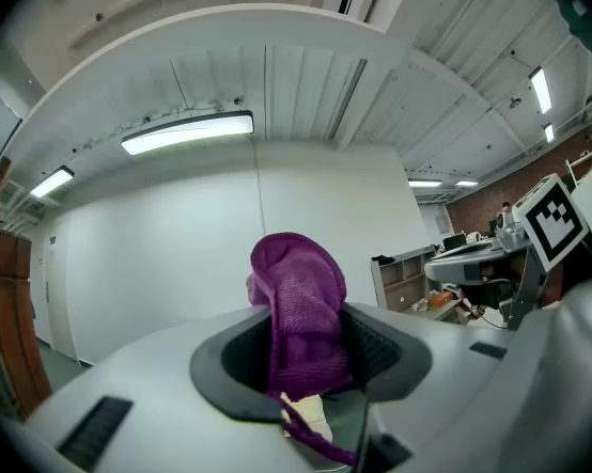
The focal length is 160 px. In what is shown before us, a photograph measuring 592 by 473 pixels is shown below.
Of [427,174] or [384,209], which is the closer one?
[384,209]

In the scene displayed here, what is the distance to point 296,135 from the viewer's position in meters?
1.659

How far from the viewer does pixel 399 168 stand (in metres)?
1.816

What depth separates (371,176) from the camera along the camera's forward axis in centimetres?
171.3

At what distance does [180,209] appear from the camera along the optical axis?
4.568ft

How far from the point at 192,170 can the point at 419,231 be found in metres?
2.684

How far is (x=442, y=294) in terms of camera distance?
1.214 m

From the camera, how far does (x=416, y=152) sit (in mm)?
2097

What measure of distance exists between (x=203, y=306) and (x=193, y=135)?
1409 mm

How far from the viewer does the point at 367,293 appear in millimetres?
1424

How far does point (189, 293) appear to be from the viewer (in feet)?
4.126

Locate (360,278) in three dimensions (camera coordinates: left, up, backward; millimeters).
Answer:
(-610, -405, -1448)

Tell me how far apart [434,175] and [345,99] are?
3232 mm

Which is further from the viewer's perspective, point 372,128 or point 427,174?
point 427,174

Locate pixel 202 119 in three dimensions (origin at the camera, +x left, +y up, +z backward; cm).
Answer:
(70.0, 84.1, -92.3)

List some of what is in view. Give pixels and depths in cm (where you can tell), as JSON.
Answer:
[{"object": "cloth", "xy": [300, 305], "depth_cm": 9.4}, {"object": "stool", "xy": [308, 418]}]

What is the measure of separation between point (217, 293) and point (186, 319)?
0.392 meters

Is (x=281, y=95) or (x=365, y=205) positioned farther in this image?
(x=365, y=205)
